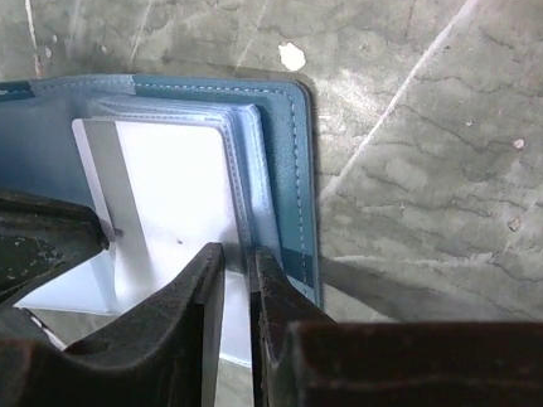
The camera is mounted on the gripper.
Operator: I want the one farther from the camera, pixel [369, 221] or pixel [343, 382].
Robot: pixel [369, 221]
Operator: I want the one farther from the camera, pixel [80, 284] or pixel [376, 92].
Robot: pixel [80, 284]
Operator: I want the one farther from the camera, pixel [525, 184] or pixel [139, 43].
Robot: pixel [139, 43]
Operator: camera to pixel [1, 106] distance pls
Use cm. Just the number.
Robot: 16.9
